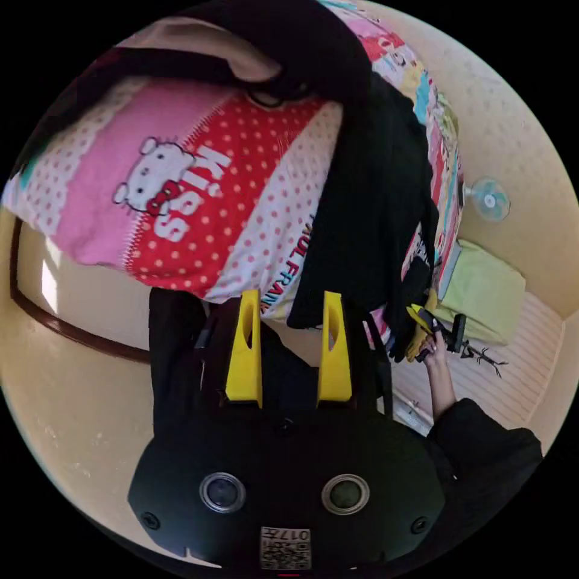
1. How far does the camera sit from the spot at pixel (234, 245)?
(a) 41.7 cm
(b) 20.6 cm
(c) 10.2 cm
b
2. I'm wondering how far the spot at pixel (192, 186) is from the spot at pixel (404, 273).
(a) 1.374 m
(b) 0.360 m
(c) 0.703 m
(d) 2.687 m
c
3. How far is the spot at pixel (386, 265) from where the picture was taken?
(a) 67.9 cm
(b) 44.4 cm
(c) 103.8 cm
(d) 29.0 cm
b
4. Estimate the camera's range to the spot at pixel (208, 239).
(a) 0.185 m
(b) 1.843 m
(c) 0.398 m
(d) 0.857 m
a
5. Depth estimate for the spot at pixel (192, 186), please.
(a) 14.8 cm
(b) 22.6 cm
a
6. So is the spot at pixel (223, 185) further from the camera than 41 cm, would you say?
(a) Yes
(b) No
b
